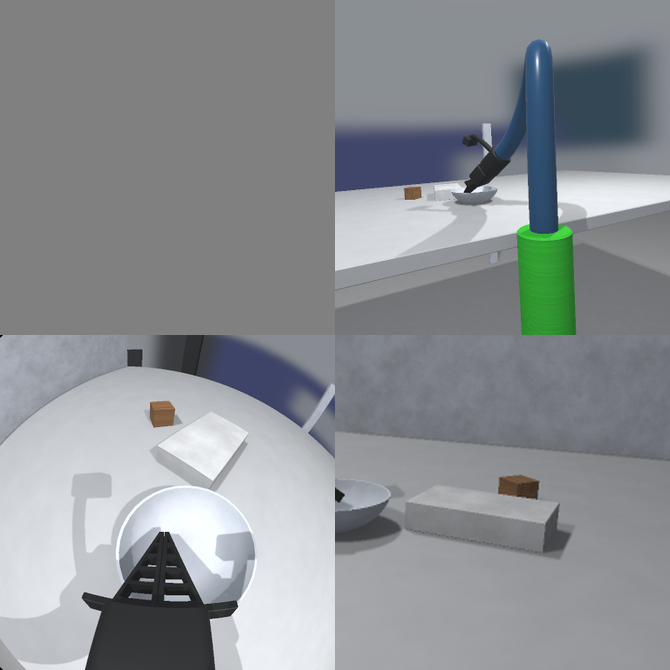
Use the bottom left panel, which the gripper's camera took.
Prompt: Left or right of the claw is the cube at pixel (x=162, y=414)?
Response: left

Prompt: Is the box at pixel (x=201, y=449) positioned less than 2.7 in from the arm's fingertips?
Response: no

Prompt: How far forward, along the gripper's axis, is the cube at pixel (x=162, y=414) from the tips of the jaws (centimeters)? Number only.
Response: 17.8

